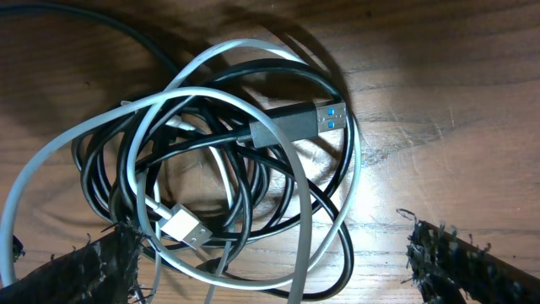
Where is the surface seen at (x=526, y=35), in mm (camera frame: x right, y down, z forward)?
(94, -42, 99)

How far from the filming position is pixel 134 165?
114 mm

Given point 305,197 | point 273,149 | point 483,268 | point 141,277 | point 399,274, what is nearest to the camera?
point 483,268

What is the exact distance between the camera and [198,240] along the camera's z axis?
139 mm

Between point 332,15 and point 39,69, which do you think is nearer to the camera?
point 332,15

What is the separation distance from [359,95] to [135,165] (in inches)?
3.99

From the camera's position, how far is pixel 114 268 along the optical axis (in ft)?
0.278

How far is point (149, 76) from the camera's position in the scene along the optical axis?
0.441 ft

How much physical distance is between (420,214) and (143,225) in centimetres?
13.6

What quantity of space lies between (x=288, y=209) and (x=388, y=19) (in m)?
0.104

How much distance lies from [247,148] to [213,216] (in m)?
0.067

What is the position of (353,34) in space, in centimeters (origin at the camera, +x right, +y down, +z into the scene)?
(3.4, -4.7, 10.9)

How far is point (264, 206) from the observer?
0.160m

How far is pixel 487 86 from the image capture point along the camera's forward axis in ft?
0.358

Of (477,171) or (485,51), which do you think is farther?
(477,171)

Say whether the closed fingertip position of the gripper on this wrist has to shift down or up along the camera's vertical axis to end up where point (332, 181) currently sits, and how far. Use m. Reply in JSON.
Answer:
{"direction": "up", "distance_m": 0.019}

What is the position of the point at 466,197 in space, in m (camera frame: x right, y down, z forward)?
(0.098, 0.023, 0.133)

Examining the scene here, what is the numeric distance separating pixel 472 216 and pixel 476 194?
14 millimetres

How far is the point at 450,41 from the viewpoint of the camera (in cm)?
10.4

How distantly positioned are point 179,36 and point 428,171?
13.2 cm

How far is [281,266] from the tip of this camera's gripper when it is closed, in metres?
0.097

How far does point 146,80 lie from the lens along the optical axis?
13.6 centimetres

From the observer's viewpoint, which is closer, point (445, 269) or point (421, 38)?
point (445, 269)

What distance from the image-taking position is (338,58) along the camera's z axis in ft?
0.376

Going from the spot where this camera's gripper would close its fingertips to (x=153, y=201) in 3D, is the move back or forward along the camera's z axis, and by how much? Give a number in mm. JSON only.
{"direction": "forward", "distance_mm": 25}

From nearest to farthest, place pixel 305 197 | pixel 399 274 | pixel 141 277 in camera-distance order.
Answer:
pixel 305 197, pixel 399 274, pixel 141 277

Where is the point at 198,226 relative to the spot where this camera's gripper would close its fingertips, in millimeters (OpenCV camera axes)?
(-34, 3, 41)
